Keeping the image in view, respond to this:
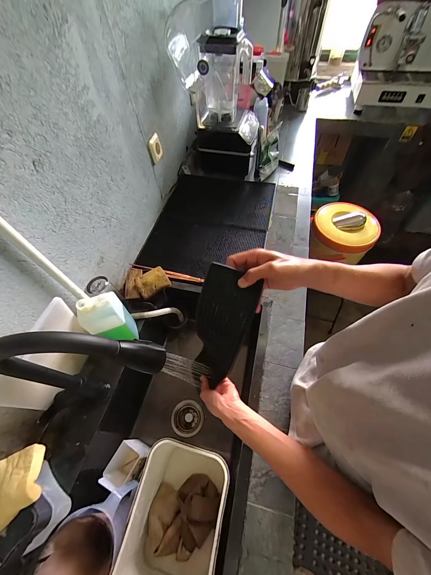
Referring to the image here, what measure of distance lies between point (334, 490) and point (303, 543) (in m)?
1.24

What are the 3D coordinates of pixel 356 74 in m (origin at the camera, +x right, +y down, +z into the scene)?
(1.055, -1.598, 1.748)

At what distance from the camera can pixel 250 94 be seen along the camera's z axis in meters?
1.14

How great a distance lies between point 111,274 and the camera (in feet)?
2.45

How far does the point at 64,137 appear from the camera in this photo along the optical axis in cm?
49.6

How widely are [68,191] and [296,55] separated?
1.74 meters

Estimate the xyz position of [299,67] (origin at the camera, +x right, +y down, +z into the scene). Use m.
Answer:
(0.542, -1.424, 1.509)

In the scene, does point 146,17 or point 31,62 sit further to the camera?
point 146,17

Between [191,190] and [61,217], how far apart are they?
2.182ft

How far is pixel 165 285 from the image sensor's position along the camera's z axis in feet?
2.46

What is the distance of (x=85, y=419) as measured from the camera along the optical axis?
590 mm

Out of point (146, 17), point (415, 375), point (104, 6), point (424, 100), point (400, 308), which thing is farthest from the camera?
point (424, 100)

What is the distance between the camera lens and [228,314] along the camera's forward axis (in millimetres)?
440

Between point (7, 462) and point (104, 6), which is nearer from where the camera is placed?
point (7, 462)

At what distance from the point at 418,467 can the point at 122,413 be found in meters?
0.80

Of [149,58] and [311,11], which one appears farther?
[311,11]

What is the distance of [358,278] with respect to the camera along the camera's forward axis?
1.450 ft

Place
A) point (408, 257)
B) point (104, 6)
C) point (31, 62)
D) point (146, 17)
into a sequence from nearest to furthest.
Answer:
point (31, 62) < point (104, 6) < point (146, 17) < point (408, 257)

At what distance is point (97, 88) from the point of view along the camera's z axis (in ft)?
1.85

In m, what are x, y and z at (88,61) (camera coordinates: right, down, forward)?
(-0.283, -0.505, 0.522)

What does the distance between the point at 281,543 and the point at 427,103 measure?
2115 mm

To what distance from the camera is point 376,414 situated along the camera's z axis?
0.932 ft

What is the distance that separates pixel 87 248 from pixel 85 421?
1.451 ft
